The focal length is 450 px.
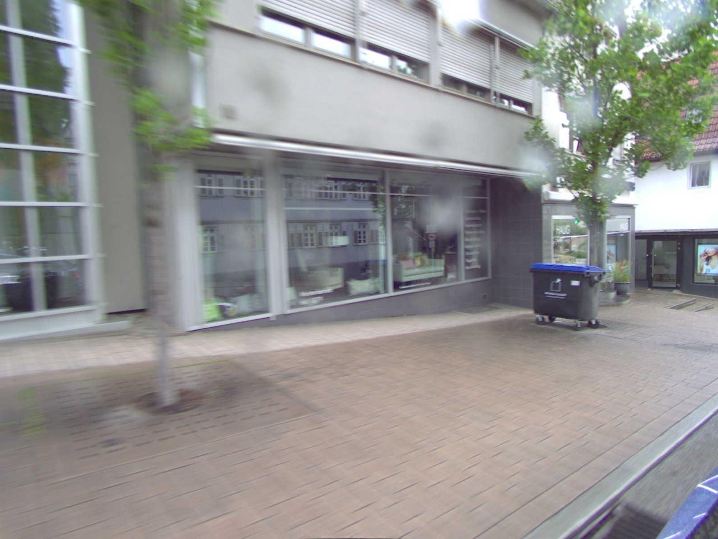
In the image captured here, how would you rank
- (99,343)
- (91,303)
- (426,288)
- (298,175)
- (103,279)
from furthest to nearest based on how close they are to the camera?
(426,288) → (298,175) → (103,279) → (91,303) → (99,343)

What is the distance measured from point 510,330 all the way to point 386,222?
3.36 metres

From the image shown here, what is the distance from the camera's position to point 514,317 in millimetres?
10333

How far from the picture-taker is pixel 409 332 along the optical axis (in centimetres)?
792

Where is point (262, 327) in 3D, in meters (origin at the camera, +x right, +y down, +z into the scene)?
(-1.66, 0.95, 7.66)

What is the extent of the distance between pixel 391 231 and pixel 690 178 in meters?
15.6

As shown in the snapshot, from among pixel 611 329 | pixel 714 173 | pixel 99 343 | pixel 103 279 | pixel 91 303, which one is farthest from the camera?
pixel 714 173

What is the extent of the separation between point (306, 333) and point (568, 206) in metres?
9.05

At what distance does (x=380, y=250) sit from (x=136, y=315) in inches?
196

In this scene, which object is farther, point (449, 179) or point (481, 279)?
point (481, 279)

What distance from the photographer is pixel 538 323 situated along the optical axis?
9640mm

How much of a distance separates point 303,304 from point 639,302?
11234 mm

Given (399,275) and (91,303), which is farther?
(399,275)

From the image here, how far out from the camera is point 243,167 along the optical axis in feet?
26.6

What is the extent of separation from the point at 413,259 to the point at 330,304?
288cm

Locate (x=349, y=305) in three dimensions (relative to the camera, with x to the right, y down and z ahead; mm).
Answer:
(-183, 706, 9148)

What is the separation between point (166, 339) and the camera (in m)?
6.30

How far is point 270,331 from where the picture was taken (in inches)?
289

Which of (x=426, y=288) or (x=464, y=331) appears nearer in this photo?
(x=464, y=331)

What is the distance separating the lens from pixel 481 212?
12.8 metres

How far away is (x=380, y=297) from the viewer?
9.77 meters

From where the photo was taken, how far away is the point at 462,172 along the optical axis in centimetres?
1153

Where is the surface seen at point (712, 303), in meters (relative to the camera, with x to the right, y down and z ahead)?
(11.71, 1.09, 14.85)
